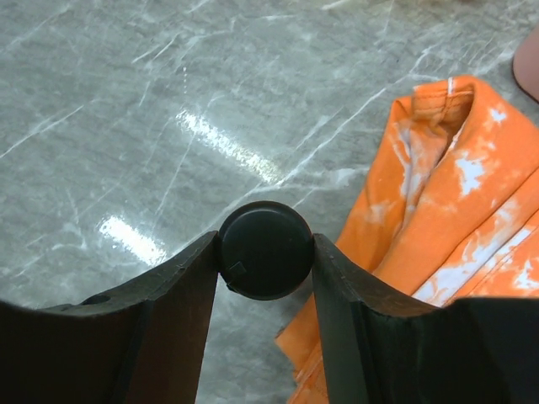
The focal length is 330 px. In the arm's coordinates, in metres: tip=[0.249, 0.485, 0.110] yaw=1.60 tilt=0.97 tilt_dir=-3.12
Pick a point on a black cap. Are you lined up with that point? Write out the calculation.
Black cap: at (266, 250)
Where the gripper would land, going straight down: (263, 241)
Offset right in the image ≈ 0.001 m
Offset up in the image ≈ -0.003 m
Image right, in the arm's axes = (cos(yaw), sin(yaw)) = (cos(1.60), sin(1.60)) = (-0.029, 1.000)
Image up, in the arm's axes = (-sin(yaw), cos(yaw)) = (-1.000, -0.029)
Move = offset right · image right + offset up · image up = 0.001 · (-0.029, 1.000) + (-0.003) · (-1.000, -0.029) = (0.003, 0.001) m
Target = tip + move = (0.249, 0.485) + (0.003, 0.001) = (0.252, 0.486) m
Length of the move = √(0.003² + 0.001²) = 0.003 m
Lined up (within 0.02 m)? 0.003 < 0.02, so yes
